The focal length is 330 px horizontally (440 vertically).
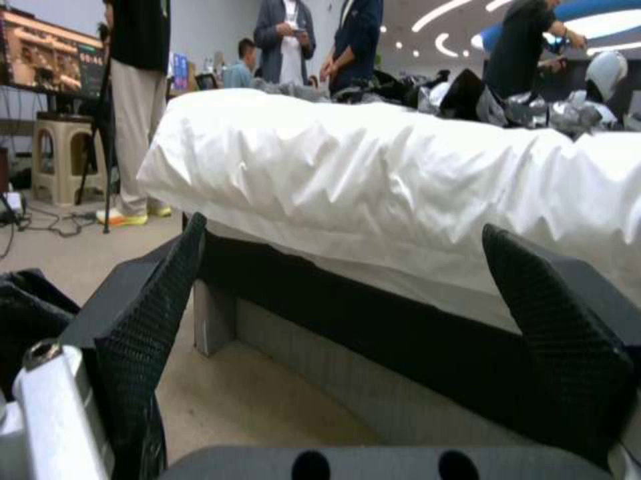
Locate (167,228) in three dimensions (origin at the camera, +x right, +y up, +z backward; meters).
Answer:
(-0.900, 0.054, -1.911)

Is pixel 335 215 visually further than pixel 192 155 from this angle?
No

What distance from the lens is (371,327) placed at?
61.6cm

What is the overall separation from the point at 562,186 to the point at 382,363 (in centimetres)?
36.4

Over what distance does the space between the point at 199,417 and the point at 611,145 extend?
82.7 centimetres

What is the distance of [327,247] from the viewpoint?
578mm

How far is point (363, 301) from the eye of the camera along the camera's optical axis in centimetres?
61.5

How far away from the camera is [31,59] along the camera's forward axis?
1883 millimetres

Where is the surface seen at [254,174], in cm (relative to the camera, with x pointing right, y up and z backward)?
(-12.6, 9.4, -61.7)

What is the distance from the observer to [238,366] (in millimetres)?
903

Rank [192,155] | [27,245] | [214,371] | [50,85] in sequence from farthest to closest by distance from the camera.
[50,85]
[27,245]
[214,371]
[192,155]

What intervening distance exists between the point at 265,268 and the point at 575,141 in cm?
57.9

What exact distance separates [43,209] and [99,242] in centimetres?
69.6

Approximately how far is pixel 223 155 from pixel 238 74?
7.831 feet

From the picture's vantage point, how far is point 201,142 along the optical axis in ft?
2.245

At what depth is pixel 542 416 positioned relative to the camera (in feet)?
1.573

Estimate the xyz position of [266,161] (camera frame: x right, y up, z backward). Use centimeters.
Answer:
(-10.0, 11.1, -60.6)

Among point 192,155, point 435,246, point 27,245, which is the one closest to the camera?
point 435,246

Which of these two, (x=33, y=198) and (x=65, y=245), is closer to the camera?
(x=65, y=245)

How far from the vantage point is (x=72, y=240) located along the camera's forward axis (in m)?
1.621

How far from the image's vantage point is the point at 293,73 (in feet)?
7.487

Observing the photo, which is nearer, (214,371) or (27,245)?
(214,371)

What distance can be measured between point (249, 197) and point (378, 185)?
0.820 ft
